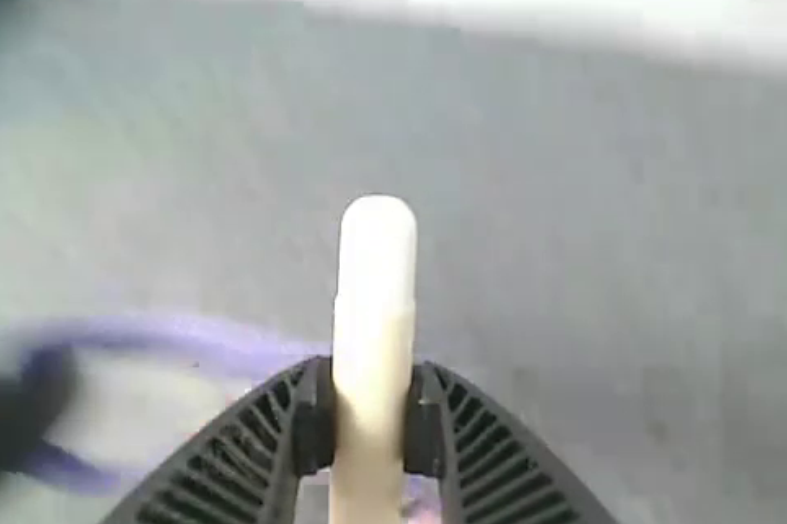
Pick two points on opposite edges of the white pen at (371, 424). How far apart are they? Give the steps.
Real size ≈ 1.1 cm
Opposite edges: (336, 423), (402, 426)
Size in the image = √((402 − 336)² + (426 − 423)²) = 66 px
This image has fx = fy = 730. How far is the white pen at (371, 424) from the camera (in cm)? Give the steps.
Distance from the camera = focal length × real size ÷ size in the image = 730 × 1.1 ÷ 66 = 12.2 cm
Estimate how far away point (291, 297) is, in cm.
43.3
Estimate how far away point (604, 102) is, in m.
0.483
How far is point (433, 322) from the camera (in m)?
0.414
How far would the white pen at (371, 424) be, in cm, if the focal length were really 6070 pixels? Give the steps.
Distance from the camera = focal length × real size ÷ size in the image = 6070 × 1.1 ÷ 66 = 101.2 cm
